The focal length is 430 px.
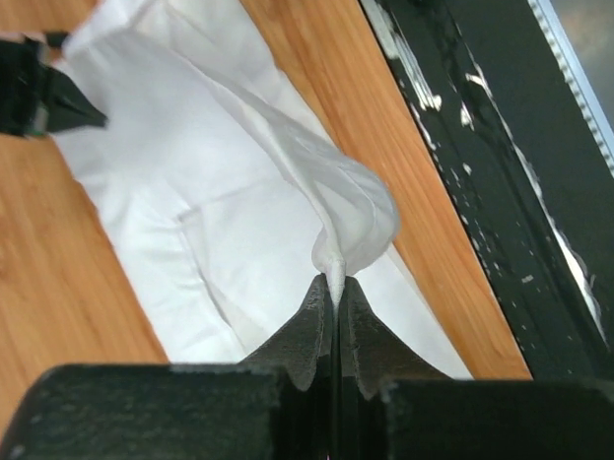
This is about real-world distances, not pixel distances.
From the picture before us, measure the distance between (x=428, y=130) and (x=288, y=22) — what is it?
16.8 centimetres

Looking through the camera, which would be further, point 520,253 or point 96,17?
point 96,17

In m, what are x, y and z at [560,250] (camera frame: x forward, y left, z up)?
(0.327, -0.205, -0.017)

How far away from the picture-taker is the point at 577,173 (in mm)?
316

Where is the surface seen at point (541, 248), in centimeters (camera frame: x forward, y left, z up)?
(33.2, -19.2, -1.5)

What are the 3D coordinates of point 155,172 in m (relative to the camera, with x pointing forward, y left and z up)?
(0.445, 0.153, 0.058)

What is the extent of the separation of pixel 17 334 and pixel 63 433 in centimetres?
67.0

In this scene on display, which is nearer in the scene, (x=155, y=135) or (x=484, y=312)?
(x=484, y=312)

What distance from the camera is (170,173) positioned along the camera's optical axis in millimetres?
440

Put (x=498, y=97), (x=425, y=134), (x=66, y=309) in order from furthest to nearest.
(x=66, y=309) → (x=425, y=134) → (x=498, y=97)

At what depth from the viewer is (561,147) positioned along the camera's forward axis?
12.56 inches

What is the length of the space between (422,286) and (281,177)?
16.1 centimetres

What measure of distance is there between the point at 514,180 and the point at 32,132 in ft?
1.300

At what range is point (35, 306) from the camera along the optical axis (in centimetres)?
56.5

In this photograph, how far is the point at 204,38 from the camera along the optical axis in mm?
413

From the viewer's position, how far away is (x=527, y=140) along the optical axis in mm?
328

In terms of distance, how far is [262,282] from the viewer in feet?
1.378

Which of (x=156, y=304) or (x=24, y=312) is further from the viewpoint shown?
(x=24, y=312)

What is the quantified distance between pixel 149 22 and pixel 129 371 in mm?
482

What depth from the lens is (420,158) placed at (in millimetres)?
365

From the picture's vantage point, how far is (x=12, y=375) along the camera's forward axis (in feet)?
1.949

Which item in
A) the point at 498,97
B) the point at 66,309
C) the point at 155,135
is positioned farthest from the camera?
the point at 66,309

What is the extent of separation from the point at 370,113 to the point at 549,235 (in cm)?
18.4
